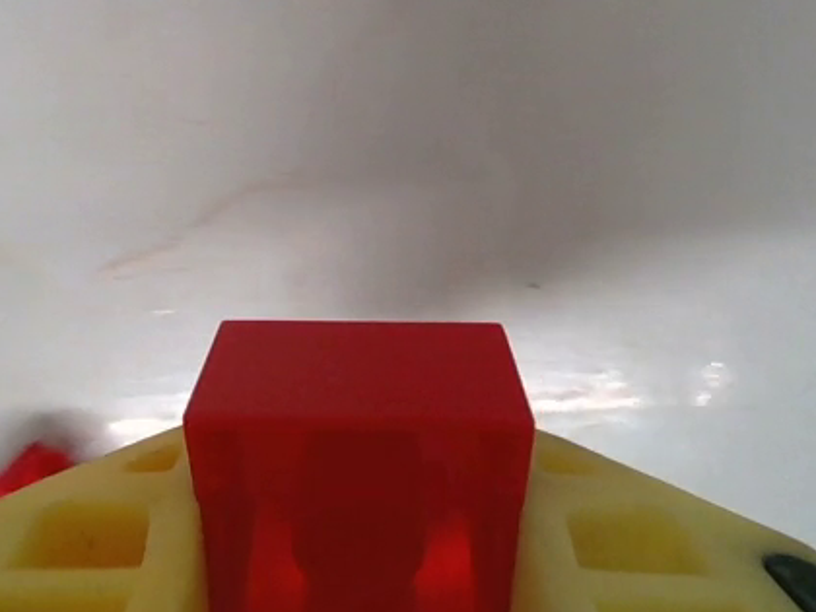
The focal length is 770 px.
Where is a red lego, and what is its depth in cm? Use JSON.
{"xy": [360, 449], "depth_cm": 6.9}
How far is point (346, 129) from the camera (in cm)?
13.1
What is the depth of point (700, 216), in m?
0.125
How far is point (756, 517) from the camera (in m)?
0.135
